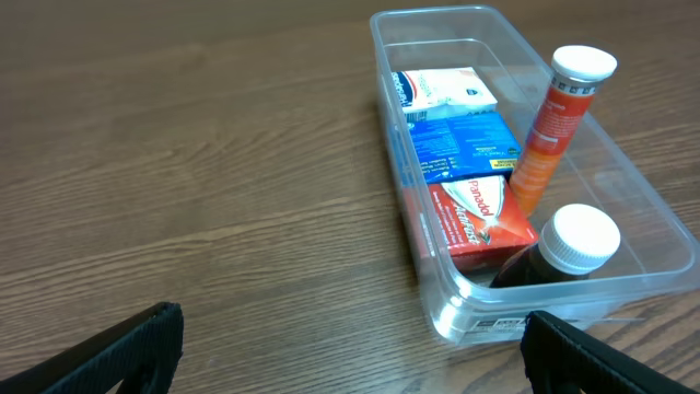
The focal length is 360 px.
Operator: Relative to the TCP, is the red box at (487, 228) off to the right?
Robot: yes
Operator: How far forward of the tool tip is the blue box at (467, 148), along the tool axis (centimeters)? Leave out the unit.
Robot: 23.5
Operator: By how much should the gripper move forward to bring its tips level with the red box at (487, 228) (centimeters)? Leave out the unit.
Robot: 15.8
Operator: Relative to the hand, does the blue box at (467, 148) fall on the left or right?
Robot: right
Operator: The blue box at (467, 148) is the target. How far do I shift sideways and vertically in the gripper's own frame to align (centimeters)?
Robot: right 10.4, then down 2.8
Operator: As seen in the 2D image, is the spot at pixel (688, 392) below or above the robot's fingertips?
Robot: below
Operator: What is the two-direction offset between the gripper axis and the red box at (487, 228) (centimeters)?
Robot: right 10.2, then down 6.5
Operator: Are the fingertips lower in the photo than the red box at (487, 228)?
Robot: yes
